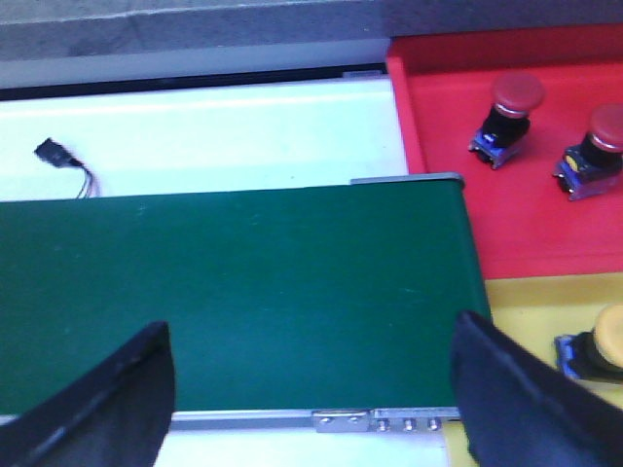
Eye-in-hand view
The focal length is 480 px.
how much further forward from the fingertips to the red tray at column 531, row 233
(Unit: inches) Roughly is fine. Roughly 10 inches ahead of the tips.
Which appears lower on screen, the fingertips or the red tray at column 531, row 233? The fingertips are lower in the photo.
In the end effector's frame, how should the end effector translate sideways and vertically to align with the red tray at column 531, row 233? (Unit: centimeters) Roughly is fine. You'd move 17 centimeters right and 7 centimeters down.
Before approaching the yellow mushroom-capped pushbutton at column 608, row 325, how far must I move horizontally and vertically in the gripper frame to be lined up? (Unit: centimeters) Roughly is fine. Shift 17 centimeters right and 8 centimeters down.
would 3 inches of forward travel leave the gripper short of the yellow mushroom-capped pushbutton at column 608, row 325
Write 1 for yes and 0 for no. 1
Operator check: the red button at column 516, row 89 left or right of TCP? I'm going with right.
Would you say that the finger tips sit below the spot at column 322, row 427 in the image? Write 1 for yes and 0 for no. 0.
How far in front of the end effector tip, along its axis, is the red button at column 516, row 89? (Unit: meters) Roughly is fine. 0.26 meters.
